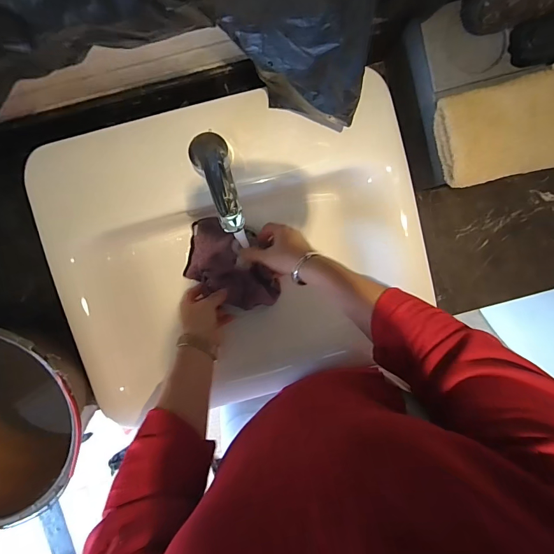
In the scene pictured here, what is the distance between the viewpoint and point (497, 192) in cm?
65.3

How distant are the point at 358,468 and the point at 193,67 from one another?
519 mm

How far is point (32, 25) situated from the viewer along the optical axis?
297mm

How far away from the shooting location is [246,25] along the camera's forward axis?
0.371 meters

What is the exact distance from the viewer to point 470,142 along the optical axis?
460 mm

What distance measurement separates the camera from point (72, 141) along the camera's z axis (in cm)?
51.9

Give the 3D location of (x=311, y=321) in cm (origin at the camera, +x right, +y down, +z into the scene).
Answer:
(5.7, 7.4, 60.3)

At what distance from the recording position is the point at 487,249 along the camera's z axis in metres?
0.673

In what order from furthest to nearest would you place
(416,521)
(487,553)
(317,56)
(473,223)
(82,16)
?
(473,223)
(317,56)
(82,16)
(416,521)
(487,553)

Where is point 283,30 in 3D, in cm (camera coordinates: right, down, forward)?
(0.7, -24.3, 36.0)

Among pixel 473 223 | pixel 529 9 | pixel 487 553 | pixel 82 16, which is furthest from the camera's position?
pixel 473 223

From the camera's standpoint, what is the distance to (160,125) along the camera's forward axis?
1.849ft

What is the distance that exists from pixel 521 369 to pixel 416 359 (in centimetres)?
9.5

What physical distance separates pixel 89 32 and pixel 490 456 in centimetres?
44.1

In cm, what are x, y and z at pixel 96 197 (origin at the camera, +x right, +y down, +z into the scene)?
(-27.4, -12.0, 55.4)

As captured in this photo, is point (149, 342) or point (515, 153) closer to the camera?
point (515, 153)

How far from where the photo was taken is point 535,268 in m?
0.675

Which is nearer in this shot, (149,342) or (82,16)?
(82,16)

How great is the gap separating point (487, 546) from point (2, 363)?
758 millimetres

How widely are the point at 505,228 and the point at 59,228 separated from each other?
74.3cm

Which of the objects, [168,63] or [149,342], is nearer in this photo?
[168,63]

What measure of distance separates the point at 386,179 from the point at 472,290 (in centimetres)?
28.1

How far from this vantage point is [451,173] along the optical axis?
0.480 metres
